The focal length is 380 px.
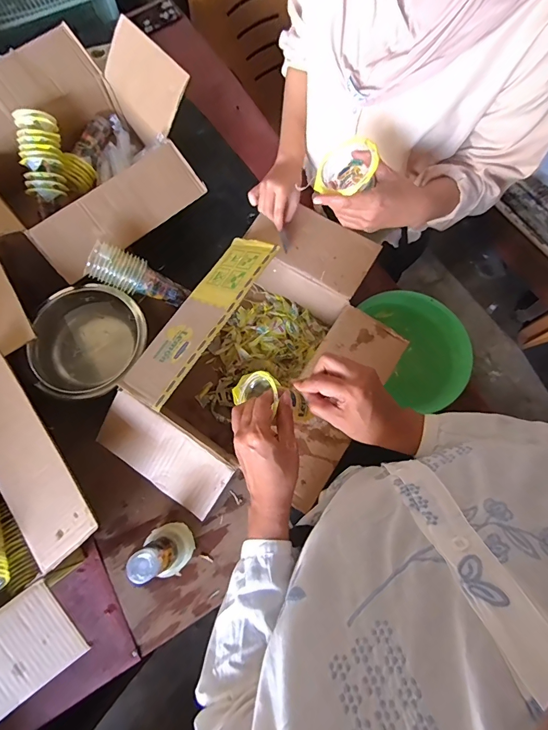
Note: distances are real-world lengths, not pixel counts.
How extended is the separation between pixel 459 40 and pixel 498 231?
43.77 inches

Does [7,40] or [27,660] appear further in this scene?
[7,40]

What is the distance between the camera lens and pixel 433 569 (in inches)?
9.35

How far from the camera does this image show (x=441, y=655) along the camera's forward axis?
0.643 ft

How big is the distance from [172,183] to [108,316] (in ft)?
0.982

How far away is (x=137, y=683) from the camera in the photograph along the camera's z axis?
1.221 m

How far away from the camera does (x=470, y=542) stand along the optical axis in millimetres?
239

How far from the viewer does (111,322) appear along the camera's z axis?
30.85 inches

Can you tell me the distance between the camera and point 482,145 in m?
0.531

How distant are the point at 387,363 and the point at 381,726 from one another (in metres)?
0.517

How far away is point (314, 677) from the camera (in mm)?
215

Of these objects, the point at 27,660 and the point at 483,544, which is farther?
the point at 27,660

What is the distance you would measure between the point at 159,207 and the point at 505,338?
137.8 centimetres

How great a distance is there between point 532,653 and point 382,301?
629mm

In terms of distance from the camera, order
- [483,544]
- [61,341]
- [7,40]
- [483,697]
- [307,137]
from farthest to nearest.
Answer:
[7,40] > [61,341] > [307,137] > [483,544] > [483,697]

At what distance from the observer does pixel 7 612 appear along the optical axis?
0.533 meters

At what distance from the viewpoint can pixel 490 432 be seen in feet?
1.357

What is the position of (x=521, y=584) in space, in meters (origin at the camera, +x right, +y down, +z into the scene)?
(0.133, 0.118, 0.205)

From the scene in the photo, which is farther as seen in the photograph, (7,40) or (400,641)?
(7,40)

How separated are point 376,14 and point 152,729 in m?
1.800

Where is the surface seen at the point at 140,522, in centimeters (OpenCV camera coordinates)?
(-23.9, 28.2, 68.2)

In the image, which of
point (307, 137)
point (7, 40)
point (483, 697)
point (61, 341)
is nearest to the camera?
point (483, 697)

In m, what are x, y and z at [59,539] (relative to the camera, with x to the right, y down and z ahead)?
(-0.305, 0.248, 0.542)
